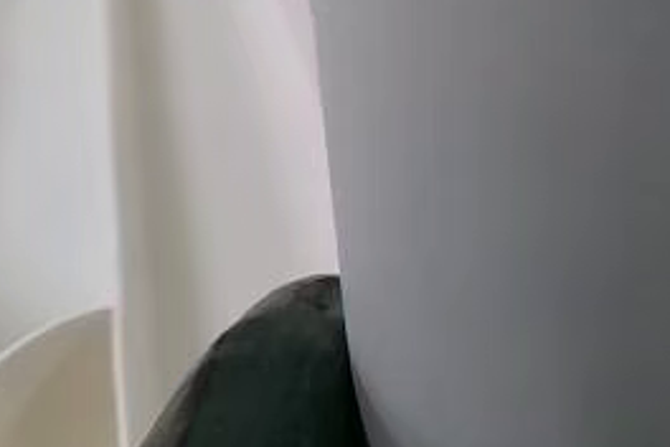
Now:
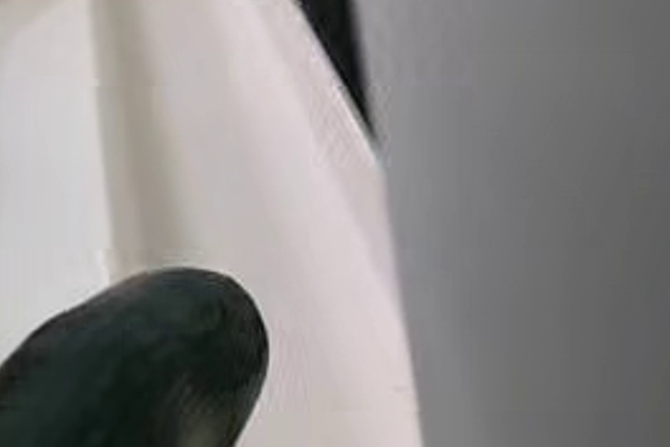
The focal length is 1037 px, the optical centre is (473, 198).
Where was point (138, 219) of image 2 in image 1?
[138, 138]
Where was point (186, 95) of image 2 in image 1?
[191, 32]
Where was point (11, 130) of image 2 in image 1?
[27, 54]
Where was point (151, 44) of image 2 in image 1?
out of view
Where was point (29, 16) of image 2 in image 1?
out of view
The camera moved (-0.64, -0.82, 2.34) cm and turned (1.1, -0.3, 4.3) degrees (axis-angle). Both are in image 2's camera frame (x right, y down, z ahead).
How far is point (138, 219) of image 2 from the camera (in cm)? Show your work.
Match in image 1: (138, 138)
Lens distortion: small
Without the rotation = (138, 138) rotated by (-1.1, 0.3, -4.3) degrees = (141, 183)
Parallax in y = 183 - 219 = -36 px
Pixels from centre = 183 - 198 = -15 px
Depth = (focal length * move down - pixels from centre * move ahead) / parallax = (1037 * (-0.82) - (-15) * 2.34) / (-36) = (-850.34 - (-35.1)) / (-36) = -815.24 / (-36) = 22.6 cm
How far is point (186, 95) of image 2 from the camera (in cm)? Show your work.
Match in image 1: (191, 32)
Lens distortion: small
Without the rotation = (191, 32) rotated by (-1.1, 0.3, -4.3) degrees = (187, 74)
Parallax in y = 74 - 95 = -21 px
Pixels from centre = 74 - 198 = -124 px
Depth = (focal length * move down - pixels from centre * move ahead) / parallax = (1037 * (-0.82) - (-124) * 2.34) / (-21) = (-850.34 - (-290.16)) / (-21) = -560.18 / (-21) = 26.7 cm
